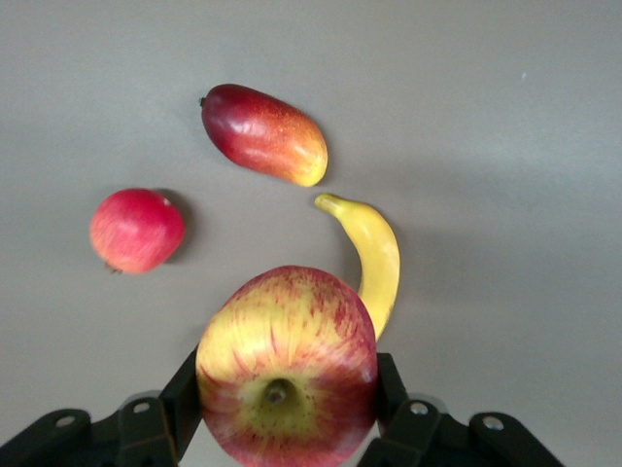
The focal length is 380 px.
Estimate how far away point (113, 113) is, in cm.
36.6
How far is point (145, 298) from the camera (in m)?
0.410
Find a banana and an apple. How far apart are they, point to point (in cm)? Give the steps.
Banana: pixel (367, 229), depth ≈ 34.9 cm
Apple: pixel (288, 364), depth ≈ 12.3 cm
Offset across the image ≈ 7.6 cm
Depth offset = 34.9 − 12.3 = 22.6 cm
Distance = √(offset across the image² + depth offset²) = √(7.6² + 22.6²) = 23.8 cm
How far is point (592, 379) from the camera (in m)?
0.413
